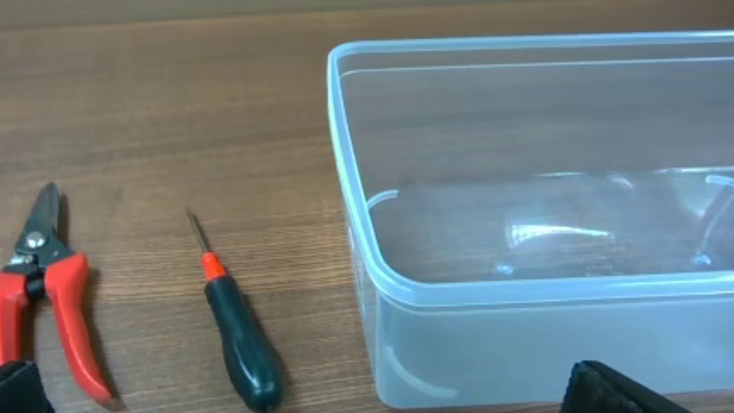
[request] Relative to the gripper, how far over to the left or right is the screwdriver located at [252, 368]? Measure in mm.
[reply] 25 mm left
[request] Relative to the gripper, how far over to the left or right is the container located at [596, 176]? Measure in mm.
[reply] 198 mm right
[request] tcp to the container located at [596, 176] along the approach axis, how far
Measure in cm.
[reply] 27.3 cm
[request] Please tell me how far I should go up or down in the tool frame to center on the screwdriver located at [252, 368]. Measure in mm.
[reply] 107 mm down
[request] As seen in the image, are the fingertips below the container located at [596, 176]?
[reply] yes
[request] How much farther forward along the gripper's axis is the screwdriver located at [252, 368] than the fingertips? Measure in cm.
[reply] 11.6 cm
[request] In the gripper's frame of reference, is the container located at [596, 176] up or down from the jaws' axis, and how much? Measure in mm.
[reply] 84 mm down
